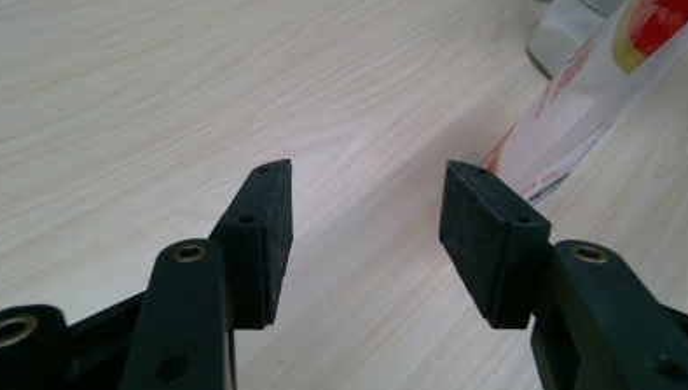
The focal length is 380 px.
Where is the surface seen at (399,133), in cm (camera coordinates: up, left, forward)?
(4.5, -4.0, 27.8)

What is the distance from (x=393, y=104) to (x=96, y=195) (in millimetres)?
211

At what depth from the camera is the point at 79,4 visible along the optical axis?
318 mm

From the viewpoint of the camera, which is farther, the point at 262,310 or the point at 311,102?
the point at 311,102

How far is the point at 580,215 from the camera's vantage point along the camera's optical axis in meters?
0.256

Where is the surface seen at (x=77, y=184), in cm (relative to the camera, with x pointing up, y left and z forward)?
(0.6, 15.8, 22.3)

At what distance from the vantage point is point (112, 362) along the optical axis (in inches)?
2.53

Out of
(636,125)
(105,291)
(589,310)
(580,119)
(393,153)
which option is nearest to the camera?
(589,310)

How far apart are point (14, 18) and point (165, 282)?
0.361m

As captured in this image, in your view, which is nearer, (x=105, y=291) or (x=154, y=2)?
(x=105, y=291)

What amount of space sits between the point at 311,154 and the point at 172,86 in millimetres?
119

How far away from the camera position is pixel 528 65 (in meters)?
0.348

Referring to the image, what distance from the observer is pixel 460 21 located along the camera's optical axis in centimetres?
37.4

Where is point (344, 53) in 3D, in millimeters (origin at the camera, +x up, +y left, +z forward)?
(121, -1, 323)

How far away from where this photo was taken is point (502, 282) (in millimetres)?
82

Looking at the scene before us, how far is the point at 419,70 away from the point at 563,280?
282 millimetres

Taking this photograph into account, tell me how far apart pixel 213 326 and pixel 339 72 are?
0.917 feet

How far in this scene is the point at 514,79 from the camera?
0.333m

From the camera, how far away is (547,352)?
2.83 inches

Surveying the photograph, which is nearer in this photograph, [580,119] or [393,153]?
[580,119]

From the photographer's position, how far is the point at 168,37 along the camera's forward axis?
30.8 centimetres

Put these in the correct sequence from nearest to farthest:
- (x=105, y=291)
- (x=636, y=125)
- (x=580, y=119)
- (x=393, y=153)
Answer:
(x=580, y=119)
(x=105, y=291)
(x=393, y=153)
(x=636, y=125)

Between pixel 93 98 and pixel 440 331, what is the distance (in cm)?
27.2
